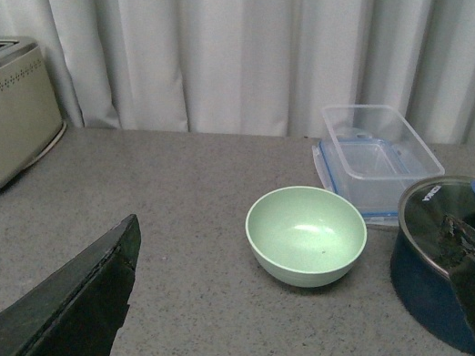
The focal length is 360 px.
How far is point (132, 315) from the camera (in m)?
0.370
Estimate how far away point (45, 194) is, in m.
0.545
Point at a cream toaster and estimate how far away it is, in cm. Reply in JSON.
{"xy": [12, 123], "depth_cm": 55.0}
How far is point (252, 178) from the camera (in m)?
0.566
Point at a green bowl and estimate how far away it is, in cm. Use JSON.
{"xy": [305, 232], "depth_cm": 45.2}
